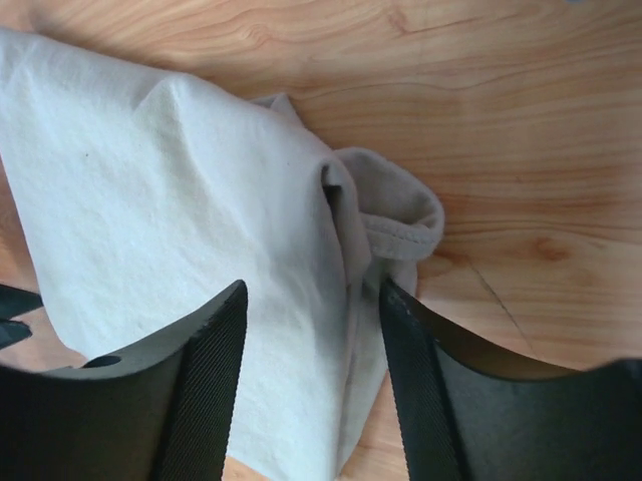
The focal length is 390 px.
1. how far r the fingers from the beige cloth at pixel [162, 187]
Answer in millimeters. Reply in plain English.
Straight-line range from the fingertips to the beige cloth: 82 millimeters.
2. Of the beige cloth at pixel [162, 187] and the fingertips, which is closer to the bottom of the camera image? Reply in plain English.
The fingertips are closer to the bottom edge than the beige cloth at pixel [162, 187].
